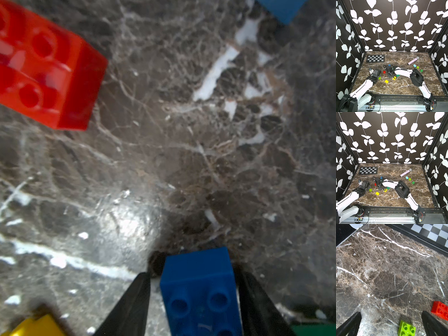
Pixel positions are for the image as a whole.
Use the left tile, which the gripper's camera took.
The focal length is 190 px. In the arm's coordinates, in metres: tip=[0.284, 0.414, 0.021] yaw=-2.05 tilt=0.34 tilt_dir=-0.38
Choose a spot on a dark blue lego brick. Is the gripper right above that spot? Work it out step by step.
Dark blue lego brick: at (198, 290)
Going straight down, the gripper lands at: (193, 280)
Error right in the picture ≈ 0.002 m
Error up in the picture ≈ 0.007 m, ignoring height (the point only appears below the landing spot because of the viewpoint)
Picture right, in the arm's axes = (cos(yaw), sin(yaw)) = (cos(-2.05), sin(-2.05)) = (-0.461, -0.887)
Picture up, in the arm's axes = (-sin(yaw), cos(yaw)) = (0.887, -0.461)
Move = error right * picture right + error up * picture up = 0.002 * (-0.461, -0.887) + 0.007 * (0.887, -0.461) = (0.005, -0.005) m
Goal = tip + move = (0.284, 0.414) + (0.005, -0.005) = (0.289, 0.409) m
Length of the move = sqrt(0.005^2 + (-0.005)^2) = 0.007 m
Lined up (within 0.02 m)? 0.007 < 0.02, so yes
